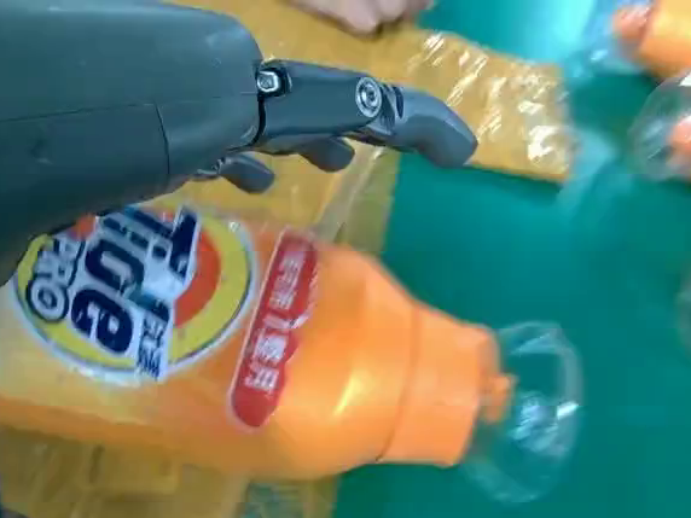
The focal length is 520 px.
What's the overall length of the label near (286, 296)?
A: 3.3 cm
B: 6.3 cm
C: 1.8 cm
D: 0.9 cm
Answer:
B
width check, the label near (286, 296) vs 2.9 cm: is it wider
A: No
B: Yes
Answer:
A
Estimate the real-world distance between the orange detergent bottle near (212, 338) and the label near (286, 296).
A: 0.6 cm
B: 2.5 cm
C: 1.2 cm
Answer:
B
